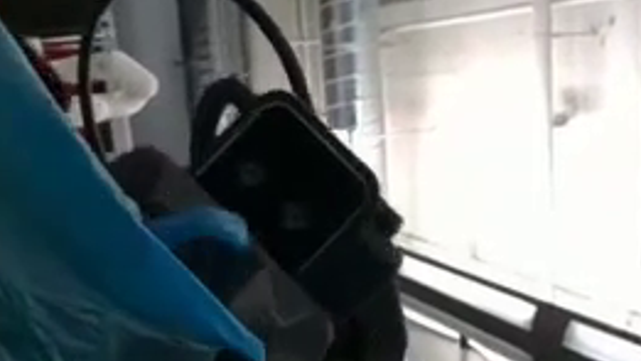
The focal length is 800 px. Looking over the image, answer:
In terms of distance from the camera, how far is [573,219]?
3.23 meters

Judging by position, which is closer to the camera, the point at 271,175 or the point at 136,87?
the point at 271,175

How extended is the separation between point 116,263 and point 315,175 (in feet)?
0.41

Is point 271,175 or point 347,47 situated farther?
point 347,47

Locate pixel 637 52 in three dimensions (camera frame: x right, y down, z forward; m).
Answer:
(1.045, -0.420, 2.912)

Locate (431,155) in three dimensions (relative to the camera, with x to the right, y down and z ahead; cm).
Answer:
(51.5, -11.0, 401.7)

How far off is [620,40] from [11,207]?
10.102 ft

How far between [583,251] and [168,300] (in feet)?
10.66

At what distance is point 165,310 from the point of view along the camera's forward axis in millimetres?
116

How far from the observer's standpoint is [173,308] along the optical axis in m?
0.12

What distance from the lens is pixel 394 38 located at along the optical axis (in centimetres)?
423.0

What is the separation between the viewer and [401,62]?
13.760 ft

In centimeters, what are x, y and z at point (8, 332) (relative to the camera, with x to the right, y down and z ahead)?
(-4.7, 2.3, 11.3)

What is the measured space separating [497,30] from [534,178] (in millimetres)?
639

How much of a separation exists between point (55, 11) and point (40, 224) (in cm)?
474.3

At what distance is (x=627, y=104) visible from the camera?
2.96m

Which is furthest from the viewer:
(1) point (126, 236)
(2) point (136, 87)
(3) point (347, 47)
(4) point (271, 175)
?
(3) point (347, 47)

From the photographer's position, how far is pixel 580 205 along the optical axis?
3188 millimetres

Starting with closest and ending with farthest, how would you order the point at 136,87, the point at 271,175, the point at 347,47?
the point at 271,175 < the point at 136,87 < the point at 347,47

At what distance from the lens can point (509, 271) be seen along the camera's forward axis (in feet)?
11.75

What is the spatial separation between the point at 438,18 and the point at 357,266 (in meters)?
3.76

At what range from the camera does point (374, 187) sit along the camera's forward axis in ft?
0.80
